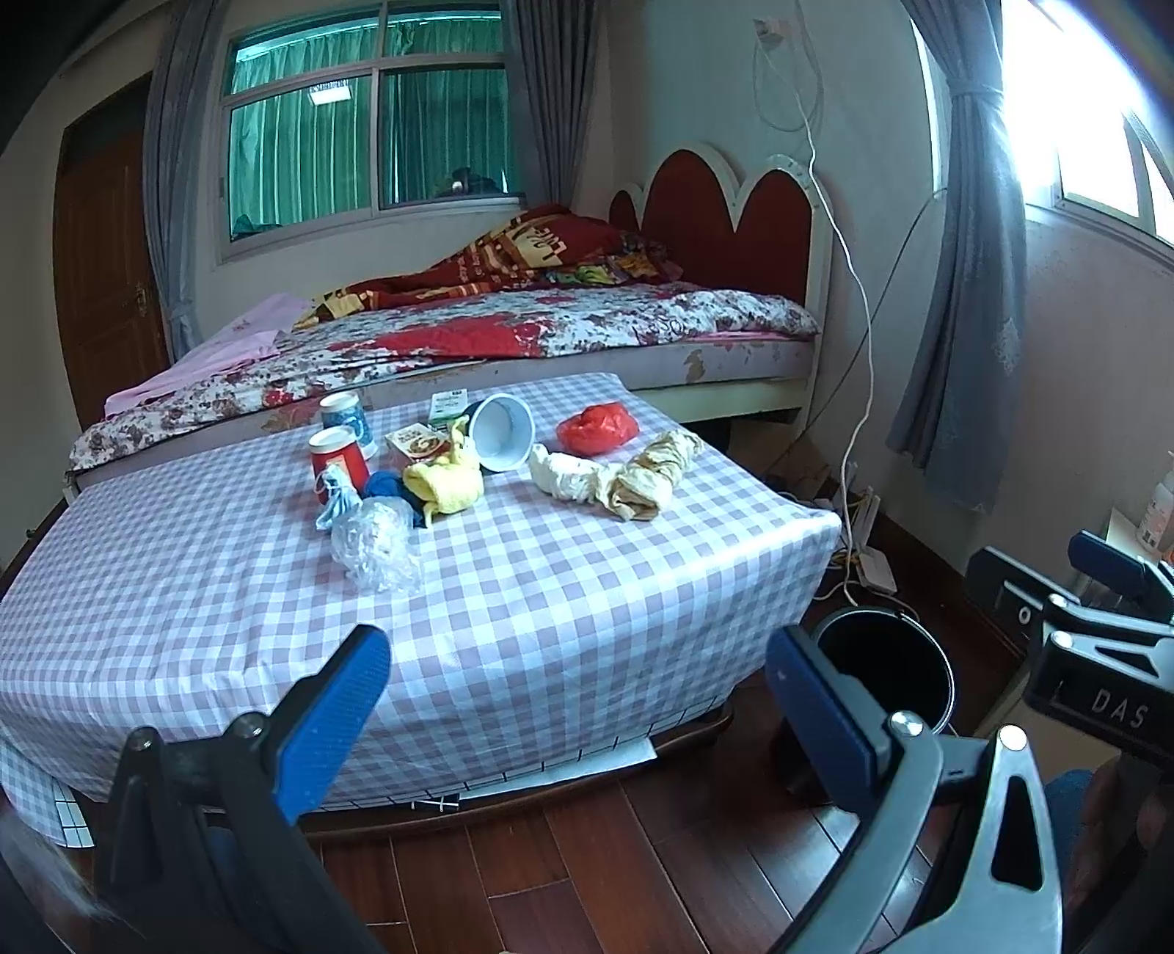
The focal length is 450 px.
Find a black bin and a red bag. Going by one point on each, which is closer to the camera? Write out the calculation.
Black bin: at (878, 647), depth ~ 54.5 cm
Red bag: at (601, 428), depth ~ 48.6 cm
Depths: 48.6 < 54.5
Closer: red bag
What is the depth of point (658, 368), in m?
0.930
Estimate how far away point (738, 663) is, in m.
0.461
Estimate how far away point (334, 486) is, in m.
0.389
